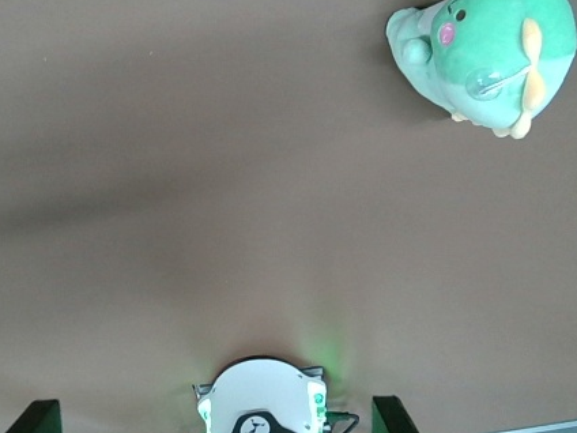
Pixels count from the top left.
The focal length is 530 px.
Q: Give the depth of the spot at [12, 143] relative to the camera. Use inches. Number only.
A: 22.3
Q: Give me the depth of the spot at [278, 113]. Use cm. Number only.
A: 57.7
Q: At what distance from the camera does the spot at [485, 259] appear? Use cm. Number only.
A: 68.7
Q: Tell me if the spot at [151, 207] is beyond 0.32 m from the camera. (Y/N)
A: Y
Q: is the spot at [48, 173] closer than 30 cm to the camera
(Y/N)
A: N
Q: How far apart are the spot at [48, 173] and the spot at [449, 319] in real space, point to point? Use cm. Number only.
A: 54.7
